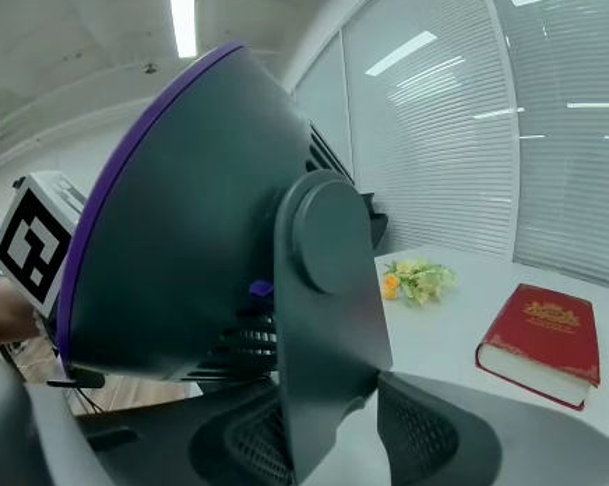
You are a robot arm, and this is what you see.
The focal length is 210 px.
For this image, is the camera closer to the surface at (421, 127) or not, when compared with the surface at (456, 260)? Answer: No
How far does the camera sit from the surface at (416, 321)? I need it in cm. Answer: 36.2 centimeters
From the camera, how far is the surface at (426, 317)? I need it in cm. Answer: 36.9 centimeters
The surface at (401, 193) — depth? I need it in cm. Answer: 111.3 centimeters
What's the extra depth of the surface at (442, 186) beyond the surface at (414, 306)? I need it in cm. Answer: 43.2 centimeters
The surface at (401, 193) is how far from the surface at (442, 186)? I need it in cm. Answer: 27.4 centimeters
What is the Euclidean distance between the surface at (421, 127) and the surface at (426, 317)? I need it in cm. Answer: 97.5 centimeters
